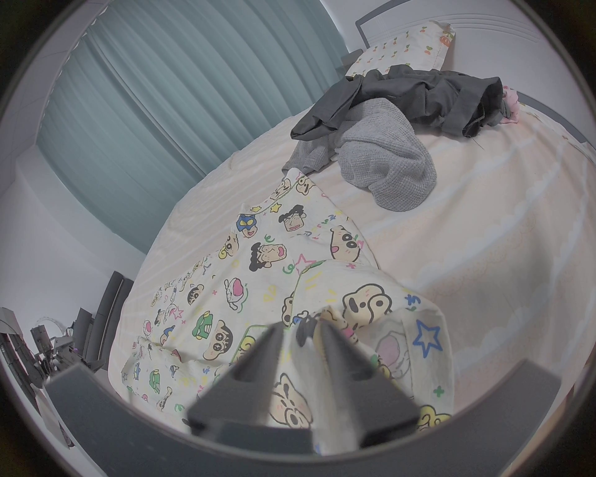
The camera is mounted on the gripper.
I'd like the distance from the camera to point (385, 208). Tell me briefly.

The camera is separated from point (385, 208) by 17.6 cm.

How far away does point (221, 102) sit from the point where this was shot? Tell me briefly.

The scene depth at point (221, 102) is 97.4 cm.

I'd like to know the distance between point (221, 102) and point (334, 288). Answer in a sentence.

Taking depth into account, point (221, 102) and point (334, 288) are 156.5 cm apart.

